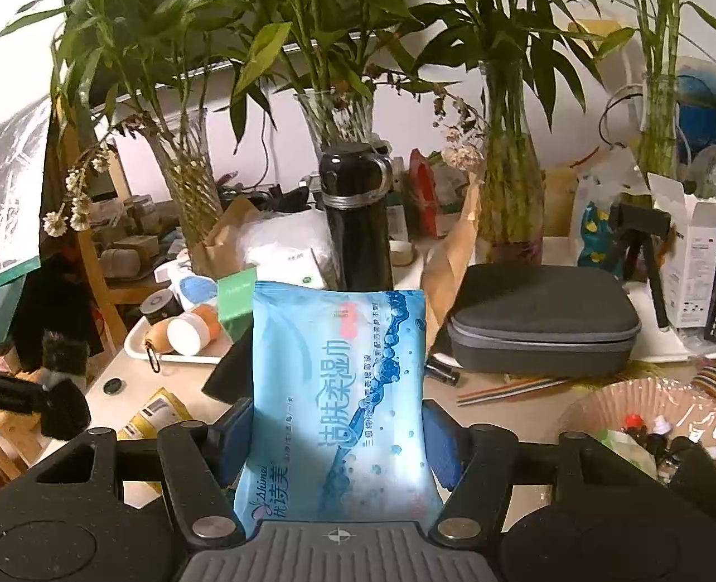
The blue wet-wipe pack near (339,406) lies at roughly 129 millimeters from the camera.
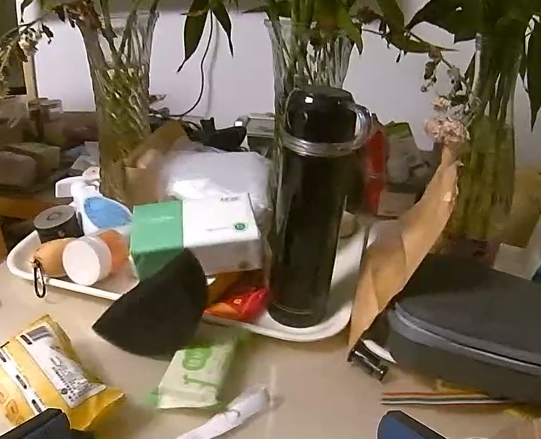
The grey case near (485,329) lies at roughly 381 millimeters from the camera.
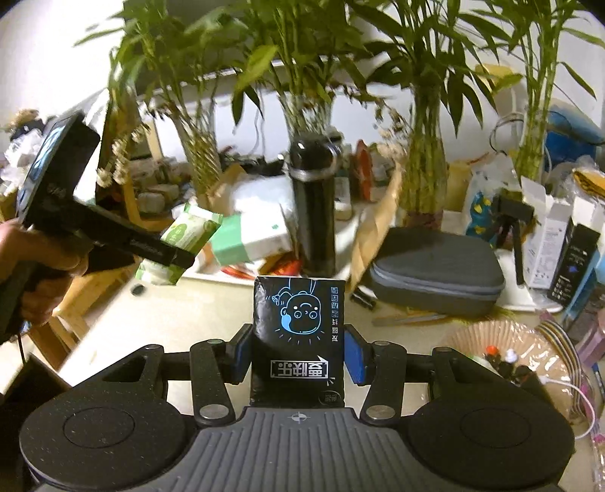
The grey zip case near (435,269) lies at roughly 371 millimeters from the camera.
